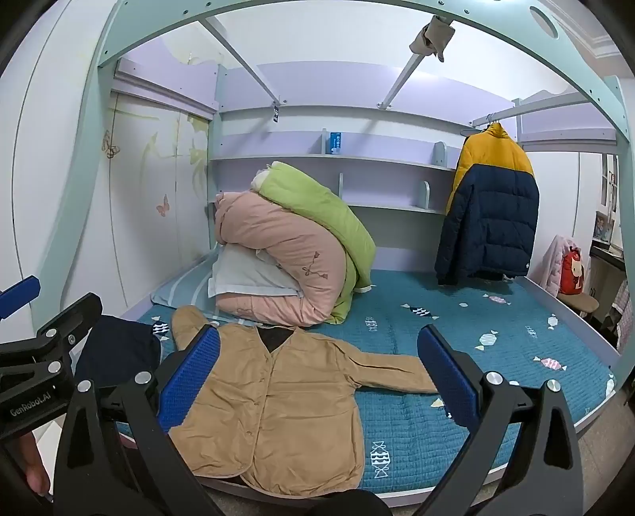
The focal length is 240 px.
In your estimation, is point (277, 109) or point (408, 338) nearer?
point (408, 338)

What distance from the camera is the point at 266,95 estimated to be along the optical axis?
1192 mm

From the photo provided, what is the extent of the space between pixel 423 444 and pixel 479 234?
3.379ft

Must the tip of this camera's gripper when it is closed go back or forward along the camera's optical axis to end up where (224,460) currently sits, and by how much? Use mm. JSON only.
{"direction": "forward", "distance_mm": 237}

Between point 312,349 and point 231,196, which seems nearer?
point 312,349

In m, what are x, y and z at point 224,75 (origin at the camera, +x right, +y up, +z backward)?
(-0.581, 1.174, -1.134)

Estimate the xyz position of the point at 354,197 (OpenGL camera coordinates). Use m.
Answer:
(0.216, 0.364, -1.360)

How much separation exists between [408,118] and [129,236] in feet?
5.072

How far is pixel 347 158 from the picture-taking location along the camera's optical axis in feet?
4.022

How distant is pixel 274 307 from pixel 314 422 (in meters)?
0.472

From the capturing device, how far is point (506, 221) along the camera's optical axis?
101.0cm

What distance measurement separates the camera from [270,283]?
0.910 m

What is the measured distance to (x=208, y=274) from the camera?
3.563 ft

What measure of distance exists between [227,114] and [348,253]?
3.795 feet

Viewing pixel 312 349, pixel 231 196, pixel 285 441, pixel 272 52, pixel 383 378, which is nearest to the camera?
pixel 285 441

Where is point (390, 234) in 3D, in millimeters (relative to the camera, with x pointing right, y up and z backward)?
(468, 172, -1494)

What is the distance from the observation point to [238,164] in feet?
4.411

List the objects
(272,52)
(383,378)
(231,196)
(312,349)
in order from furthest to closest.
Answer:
(272,52) > (231,196) > (312,349) > (383,378)

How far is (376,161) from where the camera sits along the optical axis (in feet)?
4.062

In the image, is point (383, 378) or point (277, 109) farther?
point (277, 109)

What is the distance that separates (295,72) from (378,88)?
0.496 metres

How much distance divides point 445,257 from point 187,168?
1.432 metres

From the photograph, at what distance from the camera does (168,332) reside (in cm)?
77.5

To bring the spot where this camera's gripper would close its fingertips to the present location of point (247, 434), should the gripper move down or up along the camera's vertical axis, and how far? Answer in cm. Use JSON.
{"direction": "down", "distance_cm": 36.4}

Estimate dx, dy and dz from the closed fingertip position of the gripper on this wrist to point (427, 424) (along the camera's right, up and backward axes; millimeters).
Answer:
(285, -382, -353)

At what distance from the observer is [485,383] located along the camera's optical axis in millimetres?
65

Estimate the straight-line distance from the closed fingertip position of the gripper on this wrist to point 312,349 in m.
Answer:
0.706
